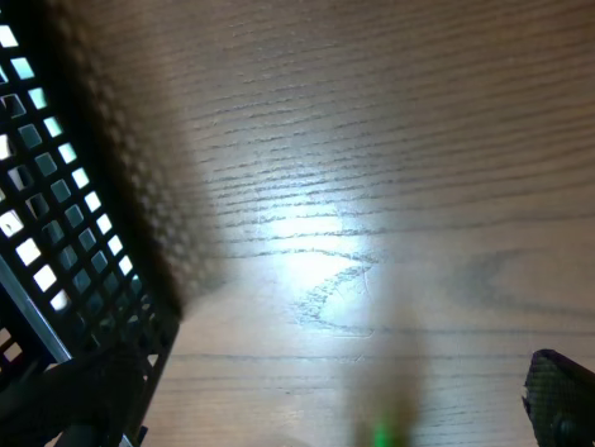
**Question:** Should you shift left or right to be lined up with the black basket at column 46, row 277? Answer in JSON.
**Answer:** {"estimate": "left"}

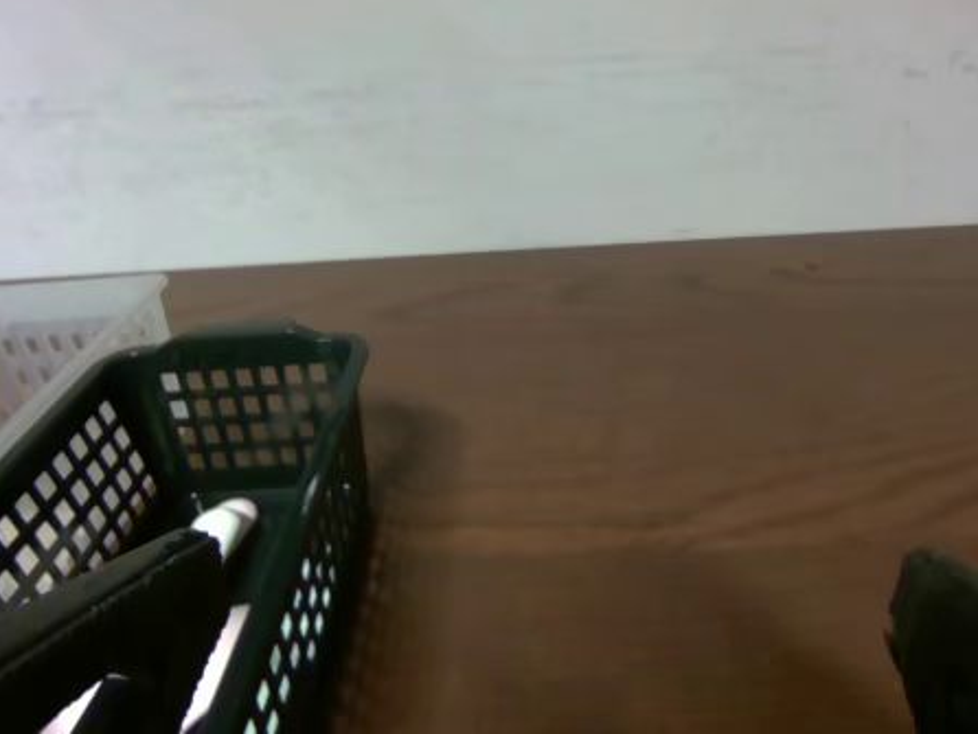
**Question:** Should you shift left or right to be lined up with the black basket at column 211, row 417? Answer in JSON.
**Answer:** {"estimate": "left"}

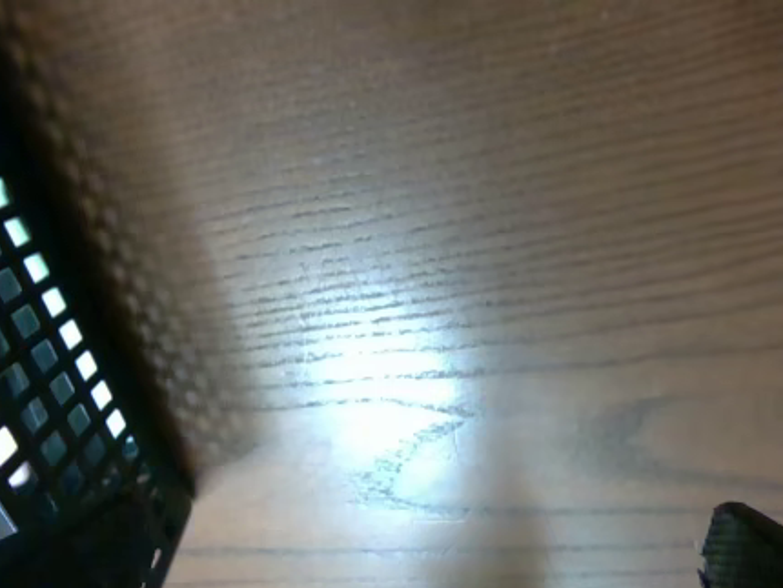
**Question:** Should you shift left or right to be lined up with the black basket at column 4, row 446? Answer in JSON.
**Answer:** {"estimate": "left"}

